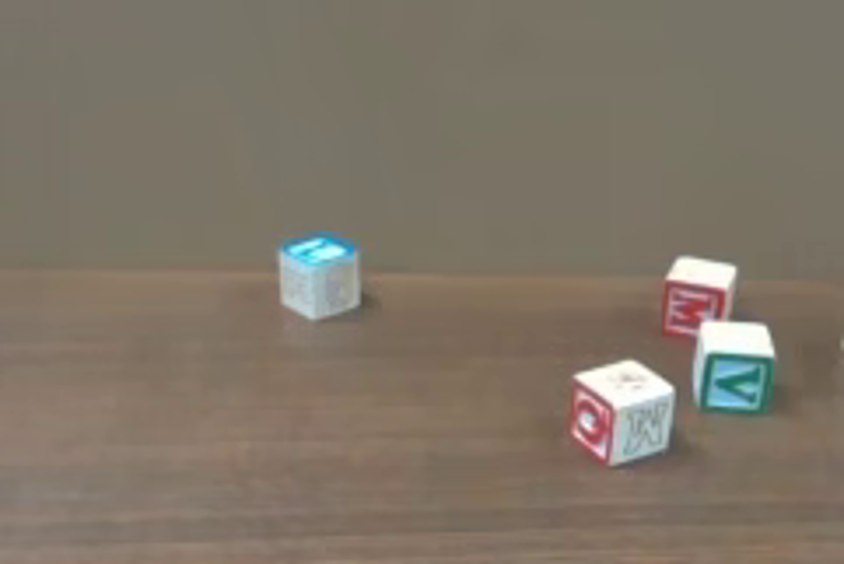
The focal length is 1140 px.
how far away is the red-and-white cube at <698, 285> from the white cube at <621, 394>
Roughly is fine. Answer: 5 inches
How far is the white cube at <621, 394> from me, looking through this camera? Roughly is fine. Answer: 18 inches
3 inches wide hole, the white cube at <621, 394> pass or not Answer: yes
